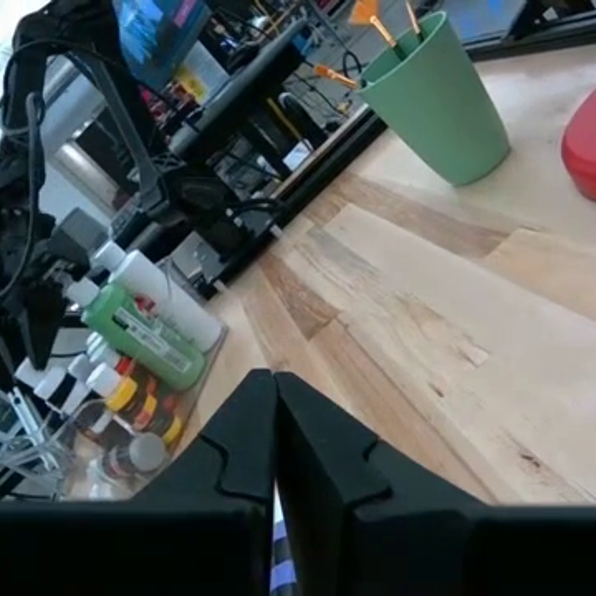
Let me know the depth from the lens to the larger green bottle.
The distance between the lens and the larger green bottle is 57.9 cm.
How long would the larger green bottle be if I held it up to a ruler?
The estimated length of the larger green bottle is 16.9 cm.
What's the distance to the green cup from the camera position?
The green cup lies at roughly 40.7 cm from the camera.
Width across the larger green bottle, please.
A gripper closing on the larger green bottle needs an opening of about 4.6 cm.
